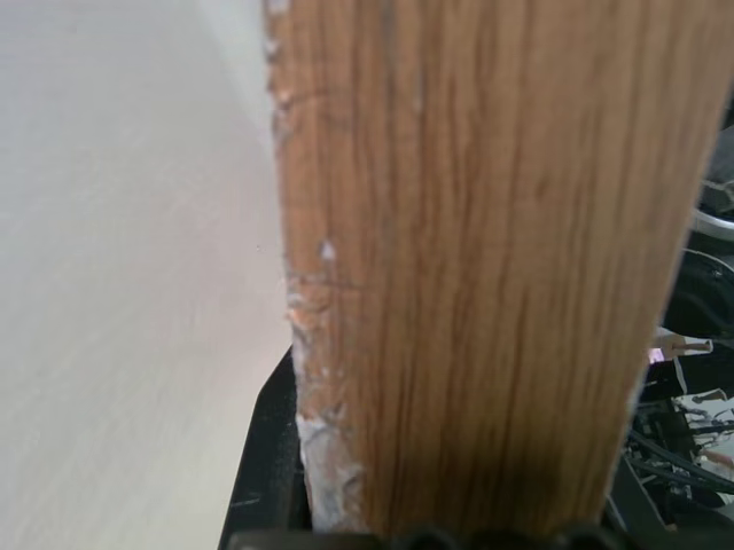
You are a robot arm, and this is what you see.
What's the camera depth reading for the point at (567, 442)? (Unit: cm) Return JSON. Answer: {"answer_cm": 6}
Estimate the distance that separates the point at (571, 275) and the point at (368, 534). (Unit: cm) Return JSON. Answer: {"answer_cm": 4}
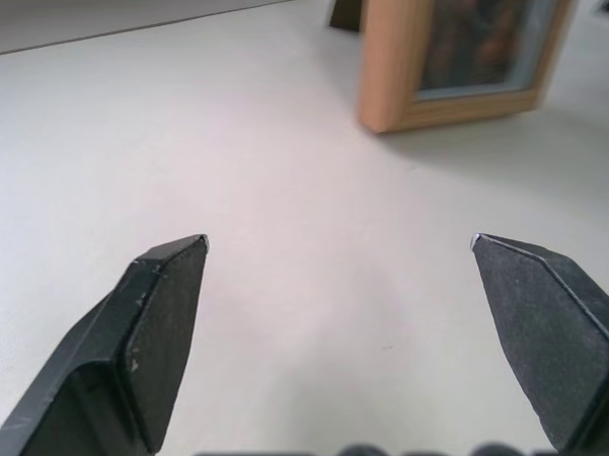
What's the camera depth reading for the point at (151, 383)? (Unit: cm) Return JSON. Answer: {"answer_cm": 7}
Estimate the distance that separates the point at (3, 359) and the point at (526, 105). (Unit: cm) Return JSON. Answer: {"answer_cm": 28}
